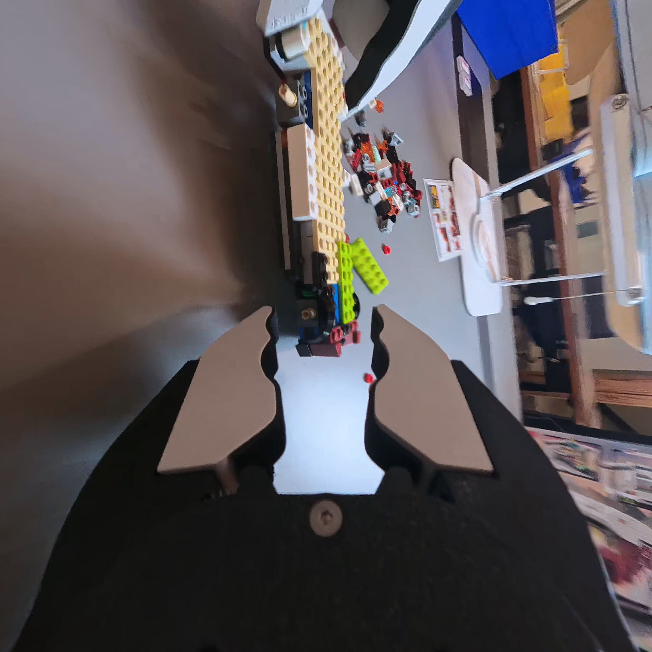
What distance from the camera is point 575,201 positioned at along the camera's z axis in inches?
65.61

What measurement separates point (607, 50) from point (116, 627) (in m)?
0.508

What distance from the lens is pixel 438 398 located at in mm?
78

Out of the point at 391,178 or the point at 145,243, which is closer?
the point at 145,243

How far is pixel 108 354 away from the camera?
111 millimetres

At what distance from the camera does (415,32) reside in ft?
0.514

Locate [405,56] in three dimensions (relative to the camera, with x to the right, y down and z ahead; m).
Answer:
(0.049, -0.164, 0.167)

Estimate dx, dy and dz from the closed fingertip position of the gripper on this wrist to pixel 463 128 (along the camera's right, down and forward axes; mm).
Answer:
(212, -298, 279)

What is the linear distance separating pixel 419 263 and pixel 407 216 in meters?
0.050

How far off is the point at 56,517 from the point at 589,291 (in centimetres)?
243.0

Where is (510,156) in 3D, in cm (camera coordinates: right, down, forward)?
(99.8, -91.9, 148.2)

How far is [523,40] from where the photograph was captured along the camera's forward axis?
19.20 inches

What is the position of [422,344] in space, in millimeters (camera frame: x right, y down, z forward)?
(35, 7, 100)

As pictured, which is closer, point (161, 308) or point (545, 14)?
point (161, 308)

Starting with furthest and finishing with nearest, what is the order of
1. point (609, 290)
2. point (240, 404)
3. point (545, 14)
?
1. point (545, 14)
2. point (609, 290)
3. point (240, 404)

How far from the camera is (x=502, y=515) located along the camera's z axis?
53 mm

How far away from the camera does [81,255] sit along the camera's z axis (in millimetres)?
107

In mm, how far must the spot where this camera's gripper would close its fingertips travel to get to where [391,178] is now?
188

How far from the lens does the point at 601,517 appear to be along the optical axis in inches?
14.35

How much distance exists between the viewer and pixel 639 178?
10.81 inches

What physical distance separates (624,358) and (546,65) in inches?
136.63

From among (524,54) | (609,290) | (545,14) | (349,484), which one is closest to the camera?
(349,484)

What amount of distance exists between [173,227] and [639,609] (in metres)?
0.597

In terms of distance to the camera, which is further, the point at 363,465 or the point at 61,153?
the point at 363,465

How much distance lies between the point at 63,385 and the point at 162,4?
182 millimetres

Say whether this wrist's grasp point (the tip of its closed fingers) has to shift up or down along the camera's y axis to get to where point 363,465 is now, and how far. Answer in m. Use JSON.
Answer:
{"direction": "down", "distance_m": 0.117}

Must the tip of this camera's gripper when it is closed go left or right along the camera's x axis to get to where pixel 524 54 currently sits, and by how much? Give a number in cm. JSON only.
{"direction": "right", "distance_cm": 38.0}
